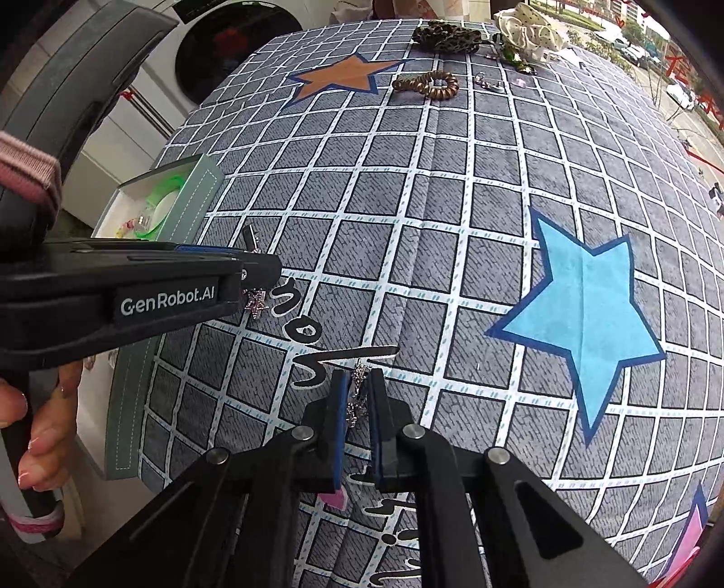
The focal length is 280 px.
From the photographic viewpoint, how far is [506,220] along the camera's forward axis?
0.473ft

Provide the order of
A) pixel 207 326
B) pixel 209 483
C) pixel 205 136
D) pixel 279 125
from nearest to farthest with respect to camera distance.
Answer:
pixel 209 483, pixel 207 326, pixel 279 125, pixel 205 136

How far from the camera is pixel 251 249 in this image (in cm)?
18.0

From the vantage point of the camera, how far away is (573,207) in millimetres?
135

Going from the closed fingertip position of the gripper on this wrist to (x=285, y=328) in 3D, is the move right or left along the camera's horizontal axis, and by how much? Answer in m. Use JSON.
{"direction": "left", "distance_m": 0.041}

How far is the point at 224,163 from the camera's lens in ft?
0.751

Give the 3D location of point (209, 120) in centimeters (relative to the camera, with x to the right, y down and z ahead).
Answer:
(-20.9, -27.0, 29.2)

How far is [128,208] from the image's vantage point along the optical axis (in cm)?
27.0

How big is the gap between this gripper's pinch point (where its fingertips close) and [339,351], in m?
0.024

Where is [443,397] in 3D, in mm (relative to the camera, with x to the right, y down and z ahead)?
(43, 43, 125)

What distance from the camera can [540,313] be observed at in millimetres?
124

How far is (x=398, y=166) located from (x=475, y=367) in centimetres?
13.9

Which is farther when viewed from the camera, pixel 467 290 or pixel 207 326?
pixel 207 326

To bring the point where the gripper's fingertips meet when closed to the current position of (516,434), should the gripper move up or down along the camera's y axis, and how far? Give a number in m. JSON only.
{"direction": "down", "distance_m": 0.025}

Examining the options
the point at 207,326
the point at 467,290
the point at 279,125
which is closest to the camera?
the point at 467,290

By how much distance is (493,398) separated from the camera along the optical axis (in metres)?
0.118

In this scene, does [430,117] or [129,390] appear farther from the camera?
[430,117]

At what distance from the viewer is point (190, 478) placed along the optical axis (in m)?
0.056

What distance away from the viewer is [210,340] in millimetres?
167

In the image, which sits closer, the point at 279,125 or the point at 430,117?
the point at 430,117

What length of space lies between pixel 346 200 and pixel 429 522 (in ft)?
0.579

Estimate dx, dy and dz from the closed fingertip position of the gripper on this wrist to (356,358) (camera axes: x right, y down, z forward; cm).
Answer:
(0.0, -1.1, 1.2)

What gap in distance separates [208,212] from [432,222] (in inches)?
7.33

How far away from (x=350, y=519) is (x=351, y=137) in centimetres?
26.1

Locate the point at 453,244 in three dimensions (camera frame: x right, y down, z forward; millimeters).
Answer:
(55, -36, 148)

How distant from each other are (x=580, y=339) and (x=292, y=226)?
18.9 cm

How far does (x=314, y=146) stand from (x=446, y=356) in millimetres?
190
